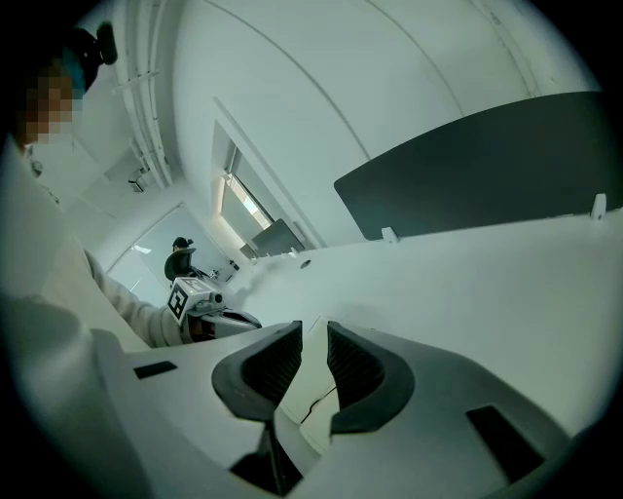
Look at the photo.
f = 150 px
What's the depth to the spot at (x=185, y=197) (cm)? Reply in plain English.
The depth of the spot at (x=185, y=197) is 204.4 cm.

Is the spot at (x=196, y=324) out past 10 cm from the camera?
Yes

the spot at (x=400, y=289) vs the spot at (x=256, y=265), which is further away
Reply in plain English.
Between the spot at (x=400, y=289) and the spot at (x=256, y=265), the more distant from the lens is the spot at (x=256, y=265).

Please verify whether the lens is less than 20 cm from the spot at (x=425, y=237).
No

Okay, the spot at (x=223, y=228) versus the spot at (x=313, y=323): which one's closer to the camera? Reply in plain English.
Weighing the spot at (x=223, y=228) against the spot at (x=313, y=323) for camera distance, the nearer is the spot at (x=313, y=323).

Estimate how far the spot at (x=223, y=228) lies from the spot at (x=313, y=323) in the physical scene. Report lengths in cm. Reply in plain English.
A straight line from the spot at (x=313, y=323) to the spot at (x=223, y=228) would be 268.1 cm long.

